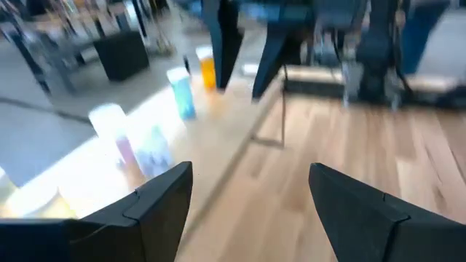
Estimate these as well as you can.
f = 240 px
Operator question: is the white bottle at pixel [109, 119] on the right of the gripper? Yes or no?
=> No
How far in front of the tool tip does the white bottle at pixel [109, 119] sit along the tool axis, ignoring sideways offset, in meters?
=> 0.127 meters
